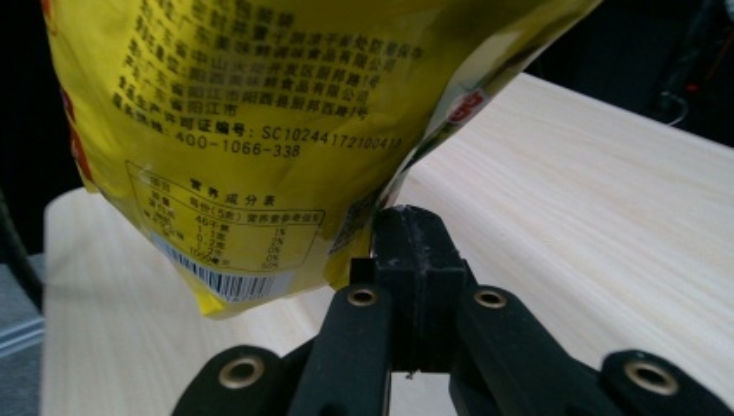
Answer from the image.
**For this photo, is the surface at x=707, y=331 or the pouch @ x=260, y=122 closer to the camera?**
pouch @ x=260, y=122

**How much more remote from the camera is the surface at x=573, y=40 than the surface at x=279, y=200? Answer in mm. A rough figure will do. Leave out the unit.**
1137

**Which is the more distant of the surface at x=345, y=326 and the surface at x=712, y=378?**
surface at x=712, y=378

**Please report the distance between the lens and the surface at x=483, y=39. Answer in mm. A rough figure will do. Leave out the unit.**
63

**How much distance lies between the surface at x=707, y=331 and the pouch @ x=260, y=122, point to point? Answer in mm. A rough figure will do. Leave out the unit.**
284

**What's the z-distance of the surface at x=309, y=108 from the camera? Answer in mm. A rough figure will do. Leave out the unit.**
81

